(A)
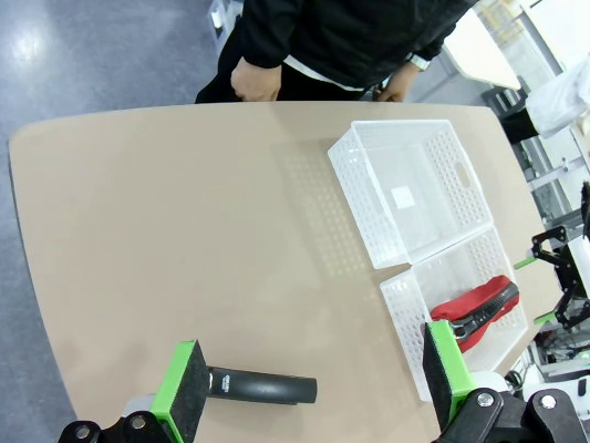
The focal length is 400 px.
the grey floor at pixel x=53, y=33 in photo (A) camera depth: 52 in.
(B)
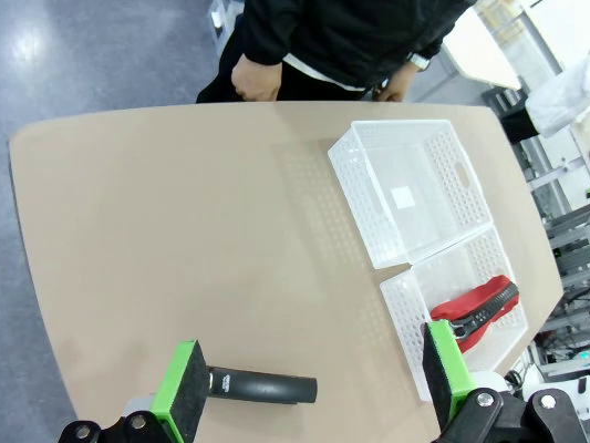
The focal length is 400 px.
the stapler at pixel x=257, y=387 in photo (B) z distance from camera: 15 in.
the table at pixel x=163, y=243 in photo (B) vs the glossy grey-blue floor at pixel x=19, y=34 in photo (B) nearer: The table.
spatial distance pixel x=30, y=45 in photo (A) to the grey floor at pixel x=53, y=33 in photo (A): 5 in.
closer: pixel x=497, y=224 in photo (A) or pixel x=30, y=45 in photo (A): Pixel x=497, y=224 in photo (A).
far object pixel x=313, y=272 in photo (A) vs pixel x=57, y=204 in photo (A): Pixel x=313, y=272 in photo (A).
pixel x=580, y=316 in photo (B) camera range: 84 in.
